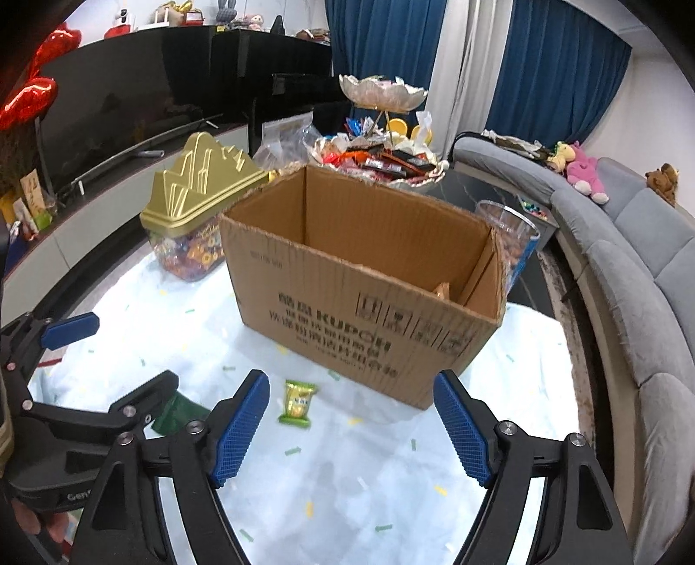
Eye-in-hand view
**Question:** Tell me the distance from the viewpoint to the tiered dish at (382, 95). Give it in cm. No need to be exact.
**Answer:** 41 centimeters

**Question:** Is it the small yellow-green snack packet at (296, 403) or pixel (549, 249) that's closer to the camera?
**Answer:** the small yellow-green snack packet at (296, 403)

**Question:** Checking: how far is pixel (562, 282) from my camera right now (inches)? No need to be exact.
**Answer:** 46 inches

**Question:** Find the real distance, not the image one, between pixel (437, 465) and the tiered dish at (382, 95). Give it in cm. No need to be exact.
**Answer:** 59 centimeters

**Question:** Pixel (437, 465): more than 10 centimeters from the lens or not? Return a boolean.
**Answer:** true

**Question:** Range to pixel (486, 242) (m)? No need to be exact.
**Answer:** 0.25 meters

